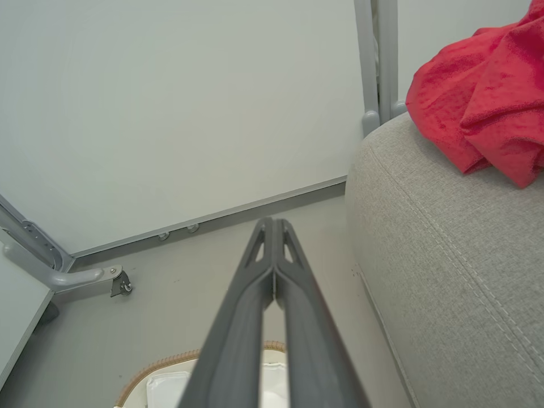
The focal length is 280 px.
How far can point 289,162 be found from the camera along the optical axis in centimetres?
66.0

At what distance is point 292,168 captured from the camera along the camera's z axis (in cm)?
66.9

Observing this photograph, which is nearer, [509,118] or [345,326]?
[509,118]

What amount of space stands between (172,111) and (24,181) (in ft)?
1.395

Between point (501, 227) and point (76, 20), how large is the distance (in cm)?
66.6

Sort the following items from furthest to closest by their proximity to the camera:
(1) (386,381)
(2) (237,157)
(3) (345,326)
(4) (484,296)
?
(2) (237,157)
(3) (345,326)
(1) (386,381)
(4) (484,296)

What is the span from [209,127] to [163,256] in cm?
44.4

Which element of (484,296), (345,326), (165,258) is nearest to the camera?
(484,296)

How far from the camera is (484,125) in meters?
0.218

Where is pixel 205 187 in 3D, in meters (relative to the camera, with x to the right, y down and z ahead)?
(-0.163, -0.040, 0.700)

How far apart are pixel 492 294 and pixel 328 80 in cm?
47.8

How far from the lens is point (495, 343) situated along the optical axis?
173mm

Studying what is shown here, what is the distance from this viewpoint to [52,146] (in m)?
0.622

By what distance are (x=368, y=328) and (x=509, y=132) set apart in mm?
380

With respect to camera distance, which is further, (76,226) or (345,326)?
(76,226)

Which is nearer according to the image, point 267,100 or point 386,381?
point 386,381

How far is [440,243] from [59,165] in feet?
2.516

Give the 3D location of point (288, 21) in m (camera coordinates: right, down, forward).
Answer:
(0.028, -0.312, 0.508)

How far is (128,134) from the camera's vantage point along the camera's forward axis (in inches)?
24.28

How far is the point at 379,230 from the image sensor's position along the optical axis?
296mm

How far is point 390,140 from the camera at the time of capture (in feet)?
1.087

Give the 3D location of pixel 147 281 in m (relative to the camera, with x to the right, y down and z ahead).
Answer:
(-0.355, 0.219, 0.784)

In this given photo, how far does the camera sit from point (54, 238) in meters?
0.777
